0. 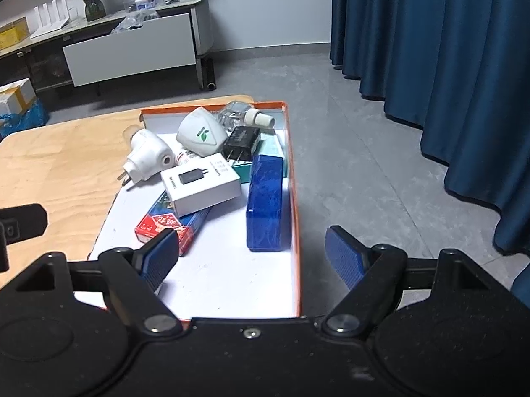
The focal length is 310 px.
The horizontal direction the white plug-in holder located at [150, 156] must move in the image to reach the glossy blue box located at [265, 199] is right.
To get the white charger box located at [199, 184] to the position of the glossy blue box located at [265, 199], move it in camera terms 64 mm right, 10 mm down and 39 mm back.
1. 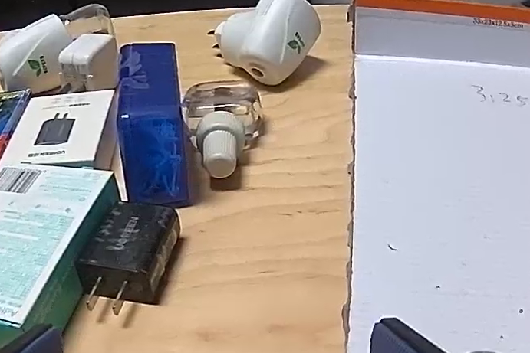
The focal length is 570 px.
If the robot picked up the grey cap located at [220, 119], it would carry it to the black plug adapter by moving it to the left in the frame.
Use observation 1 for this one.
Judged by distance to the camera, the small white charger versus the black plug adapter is farther.
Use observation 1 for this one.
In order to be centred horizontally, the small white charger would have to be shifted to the right.
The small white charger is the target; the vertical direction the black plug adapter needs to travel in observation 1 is up.
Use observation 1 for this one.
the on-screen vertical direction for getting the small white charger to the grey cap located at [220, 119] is down
